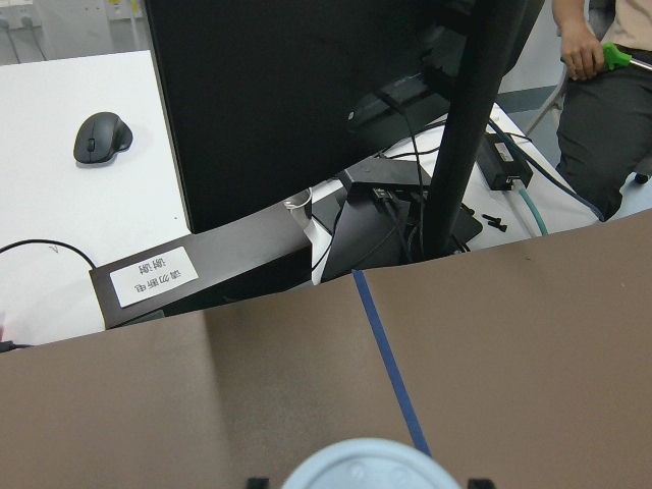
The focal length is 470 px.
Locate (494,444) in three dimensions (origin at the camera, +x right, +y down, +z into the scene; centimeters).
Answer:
(12.9, 15.6, 36.3)

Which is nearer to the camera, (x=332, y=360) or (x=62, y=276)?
(x=332, y=360)

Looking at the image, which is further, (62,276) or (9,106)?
(9,106)

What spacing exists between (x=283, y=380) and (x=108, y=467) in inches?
5.54

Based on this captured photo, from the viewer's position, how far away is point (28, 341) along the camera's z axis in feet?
1.685

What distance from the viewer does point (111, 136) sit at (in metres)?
0.703

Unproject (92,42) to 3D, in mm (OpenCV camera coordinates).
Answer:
(-1005, -859, 2010)

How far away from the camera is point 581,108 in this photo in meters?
1.259

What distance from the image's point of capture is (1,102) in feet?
2.591

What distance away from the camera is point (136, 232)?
62.1cm

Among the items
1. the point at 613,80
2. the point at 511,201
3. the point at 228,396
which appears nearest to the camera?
the point at 228,396

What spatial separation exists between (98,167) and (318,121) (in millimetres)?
426

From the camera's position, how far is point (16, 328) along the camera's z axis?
20.60 inches

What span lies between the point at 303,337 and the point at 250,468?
11.3cm

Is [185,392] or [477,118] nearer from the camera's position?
[185,392]

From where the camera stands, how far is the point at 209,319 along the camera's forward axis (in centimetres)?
42.2

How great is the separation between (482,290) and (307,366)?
0.609 feet

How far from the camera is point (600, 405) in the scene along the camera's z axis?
0.386 metres

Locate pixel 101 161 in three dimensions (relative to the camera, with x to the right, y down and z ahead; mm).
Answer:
(-335, -121, 699)

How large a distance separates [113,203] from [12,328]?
0.206 metres

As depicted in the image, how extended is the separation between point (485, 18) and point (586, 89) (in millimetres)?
1079

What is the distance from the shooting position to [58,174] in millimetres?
686

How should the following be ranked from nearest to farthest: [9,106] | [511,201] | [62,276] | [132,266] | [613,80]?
1. [132,266]
2. [62,276]
3. [511,201]
4. [9,106]
5. [613,80]
